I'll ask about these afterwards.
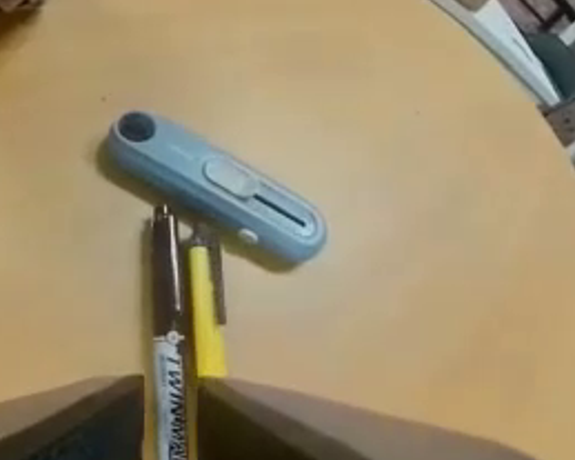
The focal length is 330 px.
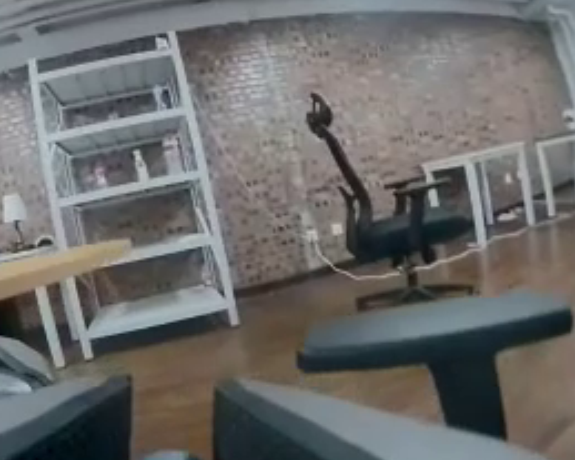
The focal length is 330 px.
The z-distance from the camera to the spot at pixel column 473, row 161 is 279.9cm.
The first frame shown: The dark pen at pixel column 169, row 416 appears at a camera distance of 10.8cm.
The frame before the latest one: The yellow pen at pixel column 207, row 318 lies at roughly 12.6cm from the camera.
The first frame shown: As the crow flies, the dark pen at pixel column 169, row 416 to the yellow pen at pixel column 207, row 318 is 3.9cm.
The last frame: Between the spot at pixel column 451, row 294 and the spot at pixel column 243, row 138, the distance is 179.2cm.
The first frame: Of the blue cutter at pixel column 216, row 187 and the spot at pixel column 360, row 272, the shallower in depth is the blue cutter at pixel column 216, row 187.
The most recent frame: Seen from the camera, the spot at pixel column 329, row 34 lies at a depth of 287.4cm.
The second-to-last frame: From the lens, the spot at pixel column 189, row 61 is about 18.0cm away.
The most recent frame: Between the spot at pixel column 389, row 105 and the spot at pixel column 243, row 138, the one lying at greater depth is the spot at pixel column 389, row 105.
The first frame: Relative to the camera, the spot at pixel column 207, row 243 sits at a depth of 13.7cm.
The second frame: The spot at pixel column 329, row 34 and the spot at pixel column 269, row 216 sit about 176.9cm from each other.
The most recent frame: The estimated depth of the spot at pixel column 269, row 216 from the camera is 269.4cm.
